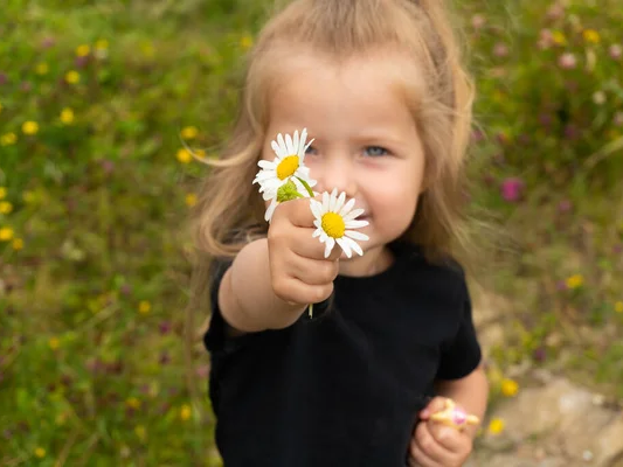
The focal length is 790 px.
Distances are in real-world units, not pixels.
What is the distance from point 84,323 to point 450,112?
1.36 metres

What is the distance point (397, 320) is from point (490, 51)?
1814 millimetres

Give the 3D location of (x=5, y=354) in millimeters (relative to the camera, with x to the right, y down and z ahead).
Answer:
(-818, 323, 2125)

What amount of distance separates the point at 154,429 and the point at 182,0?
2.21m

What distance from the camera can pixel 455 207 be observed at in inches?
65.4

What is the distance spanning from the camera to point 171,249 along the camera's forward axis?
8.55 feet

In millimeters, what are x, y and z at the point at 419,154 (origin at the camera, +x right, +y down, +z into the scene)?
(195, -143, 1436)

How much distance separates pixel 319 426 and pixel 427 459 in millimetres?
258

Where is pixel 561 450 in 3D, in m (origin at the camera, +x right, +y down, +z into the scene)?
(0.70, 0.60, 2.20)

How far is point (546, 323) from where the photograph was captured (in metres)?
2.48

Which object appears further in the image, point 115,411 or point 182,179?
point 182,179

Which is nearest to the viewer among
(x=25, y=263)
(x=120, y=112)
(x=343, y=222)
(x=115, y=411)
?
(x=343, y=222)

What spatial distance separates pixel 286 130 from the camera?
4.32 feet

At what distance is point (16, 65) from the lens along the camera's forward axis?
9.82 ft

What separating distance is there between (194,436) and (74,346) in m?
0.44

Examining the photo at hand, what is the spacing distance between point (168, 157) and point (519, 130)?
1253 millimetres

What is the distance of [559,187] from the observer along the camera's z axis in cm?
279

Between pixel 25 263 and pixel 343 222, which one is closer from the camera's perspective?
pixel 343 222

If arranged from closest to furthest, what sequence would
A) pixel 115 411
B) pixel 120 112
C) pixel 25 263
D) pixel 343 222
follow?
pixel 343 222 < pixel 115 411 < pixel 25 263 < pixel 120 112

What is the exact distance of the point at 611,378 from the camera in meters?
2.33

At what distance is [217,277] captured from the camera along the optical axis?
4.70ft

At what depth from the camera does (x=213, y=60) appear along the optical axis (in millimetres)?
3237

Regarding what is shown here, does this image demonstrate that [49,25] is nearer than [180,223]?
No
